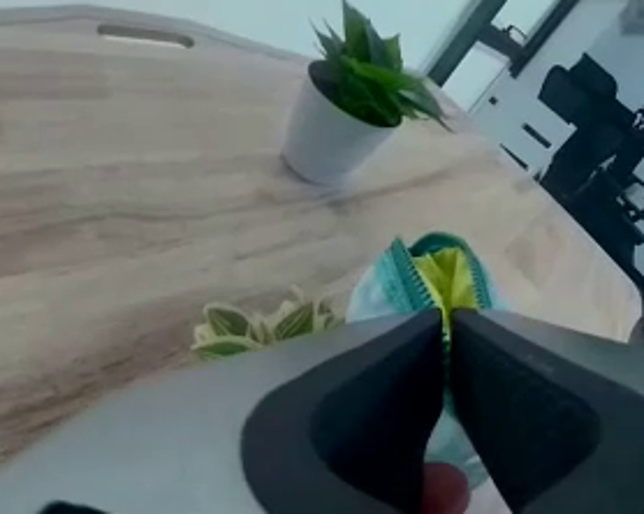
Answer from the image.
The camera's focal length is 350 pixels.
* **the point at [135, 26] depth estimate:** 37.4 cm
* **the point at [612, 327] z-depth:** 45.0 cm
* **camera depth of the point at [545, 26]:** 150.9 cm
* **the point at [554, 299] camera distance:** 43.1 cm
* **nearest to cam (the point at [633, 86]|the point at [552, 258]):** the point at [552, 258]
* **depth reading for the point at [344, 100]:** 30.3 cm
